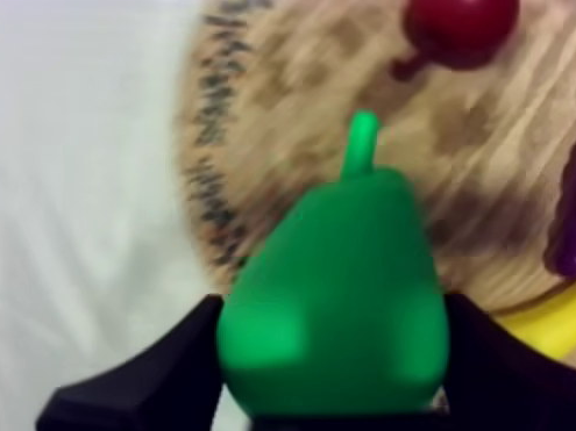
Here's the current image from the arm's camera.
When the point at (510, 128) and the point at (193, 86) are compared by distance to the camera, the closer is the point at (510, 128).
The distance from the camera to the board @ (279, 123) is 0.23 metres.
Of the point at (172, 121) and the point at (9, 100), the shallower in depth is the point at (172, 121).
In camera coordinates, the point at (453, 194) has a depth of 0.22 metres.
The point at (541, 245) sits 0.21 metres from the camera.
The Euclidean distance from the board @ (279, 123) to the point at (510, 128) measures 0.12 metres.
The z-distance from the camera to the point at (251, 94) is 0.23 metres.
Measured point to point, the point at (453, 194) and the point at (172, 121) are 0.16 metres apart.
